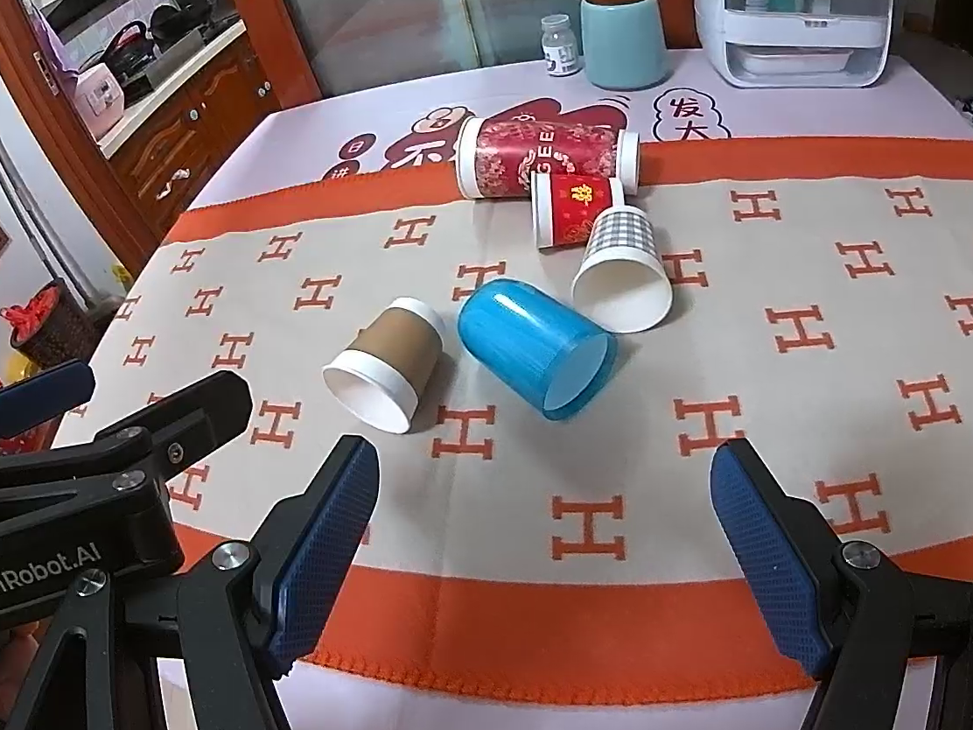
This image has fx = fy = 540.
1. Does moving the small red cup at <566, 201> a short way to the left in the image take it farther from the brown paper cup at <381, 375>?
No.
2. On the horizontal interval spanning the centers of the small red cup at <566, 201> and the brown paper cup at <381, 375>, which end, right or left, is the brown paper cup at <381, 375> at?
Left.
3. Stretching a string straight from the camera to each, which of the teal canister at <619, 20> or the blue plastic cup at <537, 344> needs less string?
The blue plastic cup.
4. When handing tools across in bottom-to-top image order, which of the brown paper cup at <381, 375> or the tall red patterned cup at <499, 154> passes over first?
The brown paper cup.
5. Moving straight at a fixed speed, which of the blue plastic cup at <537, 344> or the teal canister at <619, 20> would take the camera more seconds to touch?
The teal canister.
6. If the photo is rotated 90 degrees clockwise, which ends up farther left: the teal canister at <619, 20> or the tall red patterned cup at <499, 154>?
The tall red patterned cup.
